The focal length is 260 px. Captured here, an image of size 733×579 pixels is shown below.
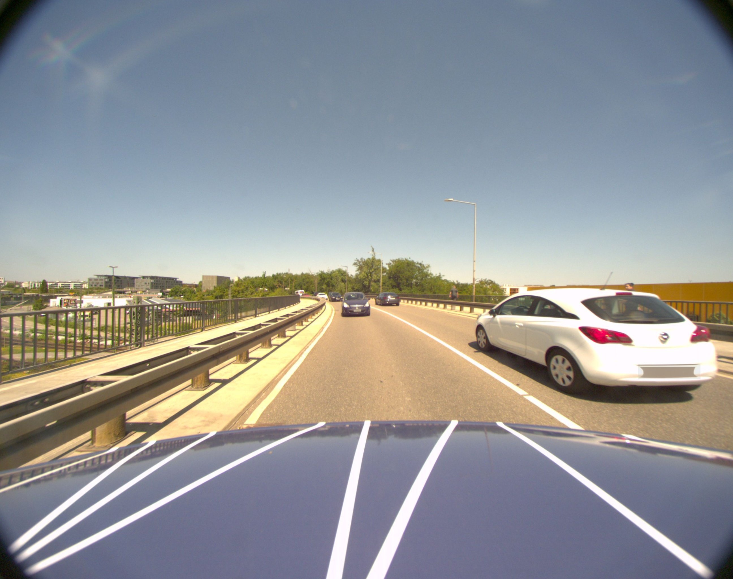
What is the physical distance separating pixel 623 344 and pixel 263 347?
562cm

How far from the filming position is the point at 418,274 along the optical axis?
49.0m

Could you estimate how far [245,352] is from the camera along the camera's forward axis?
15.1 feet

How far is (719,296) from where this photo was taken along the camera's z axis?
66555 mm

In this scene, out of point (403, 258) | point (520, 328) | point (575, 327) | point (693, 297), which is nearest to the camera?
point (575, 327)

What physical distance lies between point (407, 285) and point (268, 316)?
37.8 meters

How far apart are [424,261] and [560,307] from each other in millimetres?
48761

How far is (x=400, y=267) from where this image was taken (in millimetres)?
49449

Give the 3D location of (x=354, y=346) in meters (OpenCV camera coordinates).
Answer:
(-0.41, 1.61, 7.62)

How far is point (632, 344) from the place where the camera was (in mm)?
2811

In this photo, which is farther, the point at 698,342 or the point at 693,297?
the point at 693,297

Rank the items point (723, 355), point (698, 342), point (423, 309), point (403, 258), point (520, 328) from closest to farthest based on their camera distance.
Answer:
1. point (723, 355)
2. point (698, 342)
3. point (520, 328)
4. point (423, 309)
5. point (403, 258)

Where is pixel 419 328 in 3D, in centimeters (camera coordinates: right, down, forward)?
(218, 152, 1090)

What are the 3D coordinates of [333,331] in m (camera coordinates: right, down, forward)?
(-1.39, 1.60, 10.49)

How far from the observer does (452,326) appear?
1125 centimetres

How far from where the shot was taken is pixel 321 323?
1257 cm

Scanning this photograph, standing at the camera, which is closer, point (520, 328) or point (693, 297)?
point (520, 328)

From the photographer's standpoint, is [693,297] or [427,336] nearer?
[427,336]

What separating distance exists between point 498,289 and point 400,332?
5079 cm

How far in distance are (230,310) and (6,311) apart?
201ft

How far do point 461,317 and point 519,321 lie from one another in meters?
10.1

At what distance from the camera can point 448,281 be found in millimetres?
67545

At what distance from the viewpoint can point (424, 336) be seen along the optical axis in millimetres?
9127
